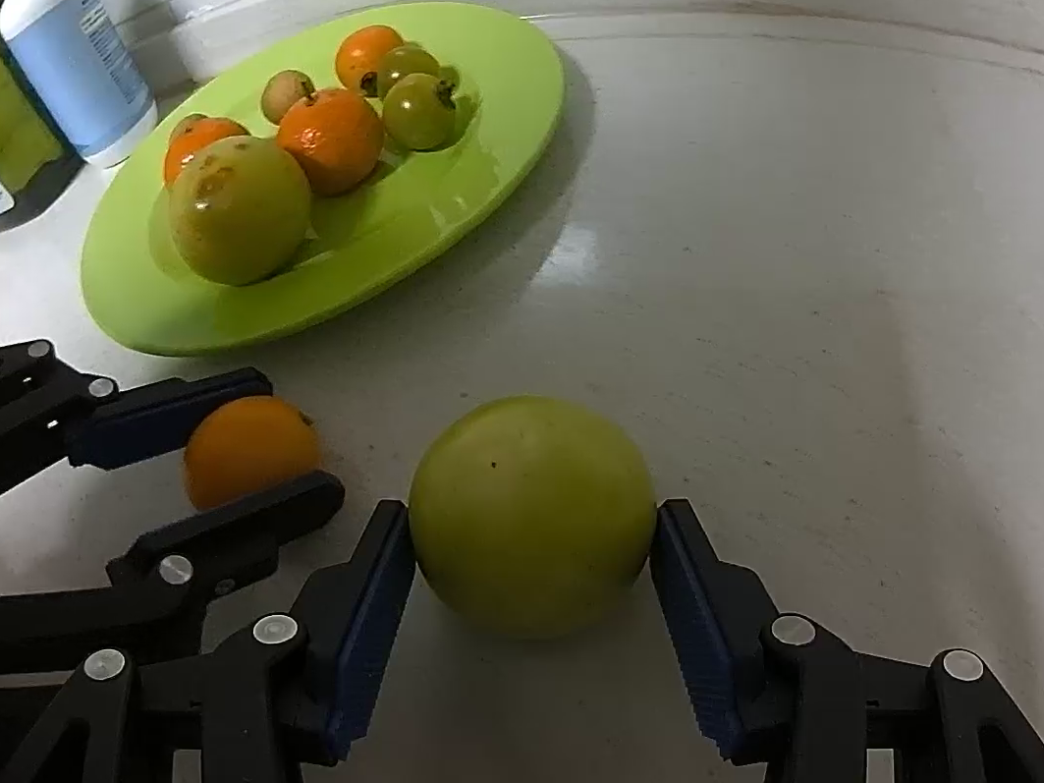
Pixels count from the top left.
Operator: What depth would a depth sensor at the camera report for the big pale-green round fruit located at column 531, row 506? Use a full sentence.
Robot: From the viewpoint of this photo, the big pale-green round fruit located at column 531, row 506 is 97 mm away.
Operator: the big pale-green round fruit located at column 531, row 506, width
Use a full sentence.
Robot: A grasp on the big pale-green round fruit located at column 531, row 506 requires a jaw opening of about 44 mm.
